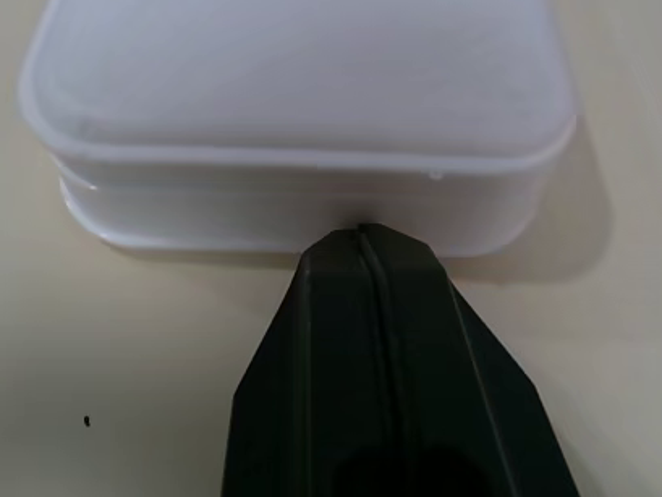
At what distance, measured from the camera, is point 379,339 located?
0.066 meters

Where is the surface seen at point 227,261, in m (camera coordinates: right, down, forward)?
(-0.017, 0.002, 0.107)

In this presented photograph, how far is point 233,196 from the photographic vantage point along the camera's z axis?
0.086 meters

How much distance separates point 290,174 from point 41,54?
39mm

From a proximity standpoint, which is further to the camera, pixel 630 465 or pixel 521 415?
pixel 630 465

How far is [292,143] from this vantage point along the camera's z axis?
7.9 cm

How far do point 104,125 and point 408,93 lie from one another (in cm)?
4.0

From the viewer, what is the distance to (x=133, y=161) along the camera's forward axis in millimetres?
80

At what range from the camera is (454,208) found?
88 mm

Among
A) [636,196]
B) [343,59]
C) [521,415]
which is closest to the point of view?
[521,415]

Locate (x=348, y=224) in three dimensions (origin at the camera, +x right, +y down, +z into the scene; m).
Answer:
(0.002, -0.004, 0.091)

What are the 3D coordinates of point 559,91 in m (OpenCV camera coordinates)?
(0.031, -0.022, 0.087)

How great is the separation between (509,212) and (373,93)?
2.7 cm

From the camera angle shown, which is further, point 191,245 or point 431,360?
point 191,245

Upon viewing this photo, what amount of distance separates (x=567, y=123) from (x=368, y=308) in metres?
0.039

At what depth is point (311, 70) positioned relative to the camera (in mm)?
84

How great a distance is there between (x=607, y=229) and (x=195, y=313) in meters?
0.073

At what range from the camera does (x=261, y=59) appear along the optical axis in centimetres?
8.4

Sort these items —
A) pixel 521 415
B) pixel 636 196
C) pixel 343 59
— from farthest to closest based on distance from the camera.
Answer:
pixel 636 196 > pixel 343 59 > pixel 521 415

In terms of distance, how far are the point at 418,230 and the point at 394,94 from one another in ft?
0.068

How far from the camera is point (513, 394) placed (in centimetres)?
6.3

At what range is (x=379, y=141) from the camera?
8.0cm

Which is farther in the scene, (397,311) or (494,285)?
(494,285)
